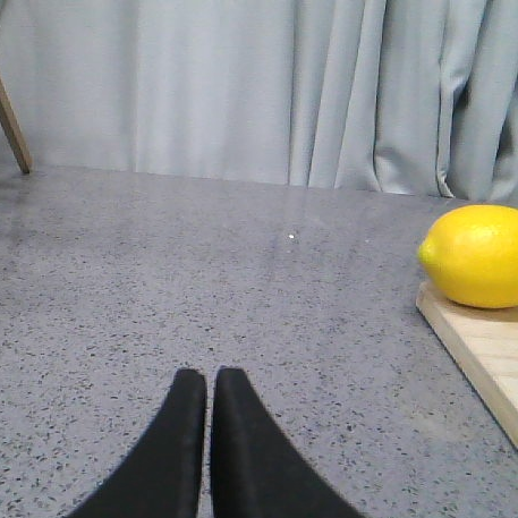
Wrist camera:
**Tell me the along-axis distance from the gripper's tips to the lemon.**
20.5 cm

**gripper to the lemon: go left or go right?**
right

